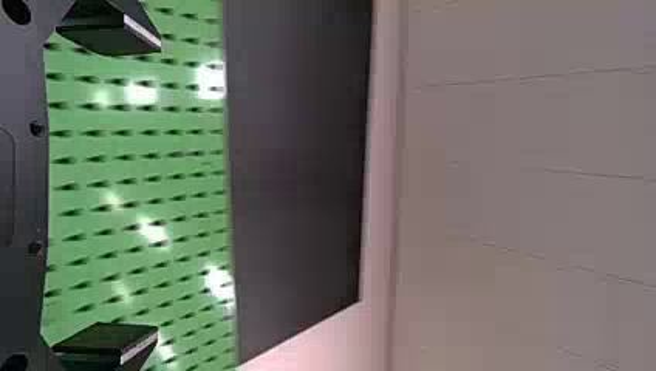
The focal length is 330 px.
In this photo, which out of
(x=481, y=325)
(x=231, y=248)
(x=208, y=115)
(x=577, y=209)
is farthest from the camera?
(x=481, y=325)

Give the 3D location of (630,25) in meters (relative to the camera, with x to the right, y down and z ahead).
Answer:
(0.816, -0.438, 0.895)

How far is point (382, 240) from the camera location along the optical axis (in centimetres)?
149.7

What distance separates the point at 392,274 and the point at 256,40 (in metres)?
1.180

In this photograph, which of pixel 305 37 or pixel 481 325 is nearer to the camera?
pixel 305 37

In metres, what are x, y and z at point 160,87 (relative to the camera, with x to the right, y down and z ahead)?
(-0.353, -0.212, 0.700)

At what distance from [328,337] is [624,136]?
3.907 ft

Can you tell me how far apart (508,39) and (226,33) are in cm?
90.9

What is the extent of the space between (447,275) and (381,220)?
1.173 ft

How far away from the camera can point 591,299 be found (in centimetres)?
103.6

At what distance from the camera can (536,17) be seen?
1045mm

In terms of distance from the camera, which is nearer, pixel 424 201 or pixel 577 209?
pixel 577 209

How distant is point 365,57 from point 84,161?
3.042ft

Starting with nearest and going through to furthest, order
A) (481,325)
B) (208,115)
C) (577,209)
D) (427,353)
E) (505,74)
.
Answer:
(208,115)
(577,209)
(505,74)
(481,325)
(427,353)

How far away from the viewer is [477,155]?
1.236m

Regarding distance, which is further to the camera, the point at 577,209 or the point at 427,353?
the point at 427,353

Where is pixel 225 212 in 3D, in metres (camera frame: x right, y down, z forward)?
(-0.259, 0.063, 0.846)

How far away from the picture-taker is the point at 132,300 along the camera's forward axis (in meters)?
0.725

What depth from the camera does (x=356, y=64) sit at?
1172 millimetres

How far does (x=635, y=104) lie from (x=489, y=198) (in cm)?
48.4

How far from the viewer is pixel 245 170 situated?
94.3cm

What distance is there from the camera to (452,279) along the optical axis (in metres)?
1.376

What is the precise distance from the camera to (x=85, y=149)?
0.628m
